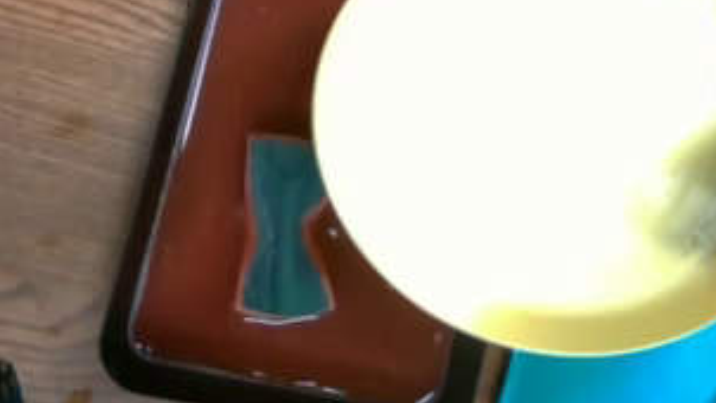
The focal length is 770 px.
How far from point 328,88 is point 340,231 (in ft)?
0.475

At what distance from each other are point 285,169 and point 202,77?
0.066m

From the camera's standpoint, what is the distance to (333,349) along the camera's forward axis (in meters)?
0.425

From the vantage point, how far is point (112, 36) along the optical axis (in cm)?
41.0

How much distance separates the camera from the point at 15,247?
0.409 m

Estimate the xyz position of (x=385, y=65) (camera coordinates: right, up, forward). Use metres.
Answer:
(0.011, 0.052, 0.291)

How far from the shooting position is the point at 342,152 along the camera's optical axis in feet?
0.984

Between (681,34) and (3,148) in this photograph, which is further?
(3,148)

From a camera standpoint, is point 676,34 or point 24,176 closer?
point 676,34

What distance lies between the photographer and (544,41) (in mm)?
282

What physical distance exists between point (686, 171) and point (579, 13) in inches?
3.01

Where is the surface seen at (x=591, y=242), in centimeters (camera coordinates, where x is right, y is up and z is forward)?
(9.6, -1.7, 31.5)

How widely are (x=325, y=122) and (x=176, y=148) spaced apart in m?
0.143

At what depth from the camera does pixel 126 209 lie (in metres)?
0.414

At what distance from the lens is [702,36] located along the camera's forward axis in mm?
267

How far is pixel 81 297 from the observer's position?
41.3 cm

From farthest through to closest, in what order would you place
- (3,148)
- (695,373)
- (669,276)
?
1. (695,373)
2. (3,148)
3. (669,276)

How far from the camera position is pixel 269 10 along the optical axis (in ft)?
1.358

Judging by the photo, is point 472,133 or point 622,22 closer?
point 622,22

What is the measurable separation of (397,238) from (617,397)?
21.7 cm

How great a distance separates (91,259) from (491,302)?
21.6 centimetres

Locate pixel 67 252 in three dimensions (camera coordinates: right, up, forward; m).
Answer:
(-0.150, -0.026, 0.412)

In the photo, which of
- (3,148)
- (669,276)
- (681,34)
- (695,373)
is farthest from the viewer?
(695,373)
